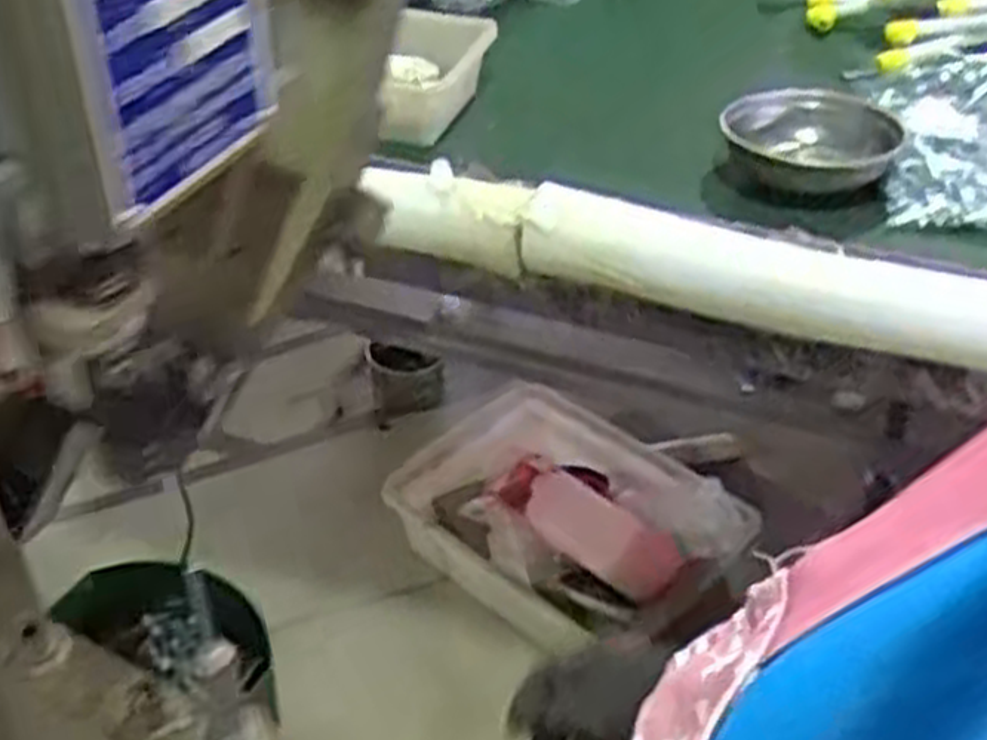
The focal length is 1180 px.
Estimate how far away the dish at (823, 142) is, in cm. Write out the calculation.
Edges: (720, 132), (905, 132)
Actual size ≈ 16.3 cm
Size in pixels = 905 − 720 = 185 px
Distance from the camera = focal length × actual size ÷ size in pixels = 1180 × 16.3 ÷ 185 = 104.0 cm
